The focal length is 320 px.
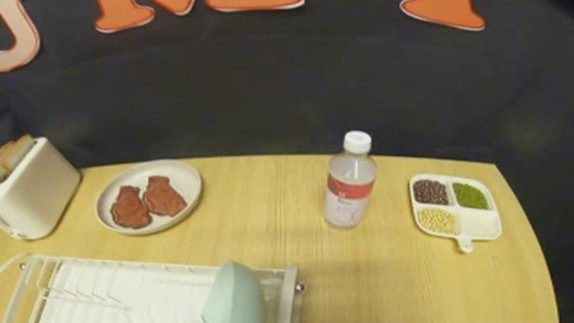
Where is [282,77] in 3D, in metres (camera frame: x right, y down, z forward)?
(-0.003, -0.170, 0.553)

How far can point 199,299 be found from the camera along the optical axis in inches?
15.27

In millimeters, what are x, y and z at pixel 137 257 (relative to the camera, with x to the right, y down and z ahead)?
(-238, 169, 456)

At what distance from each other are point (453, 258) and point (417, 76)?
34.6 cm

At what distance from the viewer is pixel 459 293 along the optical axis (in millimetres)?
381

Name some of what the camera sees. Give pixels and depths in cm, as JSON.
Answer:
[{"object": "round wooden table", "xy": [423, 321], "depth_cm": 35.6}, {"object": "white dish rack", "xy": [78, 321], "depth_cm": 35.2}]

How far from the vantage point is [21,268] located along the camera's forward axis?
17.06 inches

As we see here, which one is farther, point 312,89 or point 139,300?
point 312,89

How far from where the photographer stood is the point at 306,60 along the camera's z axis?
52.8cm

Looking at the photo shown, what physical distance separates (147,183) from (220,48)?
315 millimetres

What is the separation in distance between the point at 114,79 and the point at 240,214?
391 mm

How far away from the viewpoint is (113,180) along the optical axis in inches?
22.55

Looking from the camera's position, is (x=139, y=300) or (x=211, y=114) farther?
(x=211, y=114)

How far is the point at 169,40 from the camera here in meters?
0.502

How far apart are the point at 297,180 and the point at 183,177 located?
0.689 ft

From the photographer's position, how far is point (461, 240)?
43.3 centimetres

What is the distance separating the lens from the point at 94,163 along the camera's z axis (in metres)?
0.695

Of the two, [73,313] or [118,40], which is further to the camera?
[118,40]
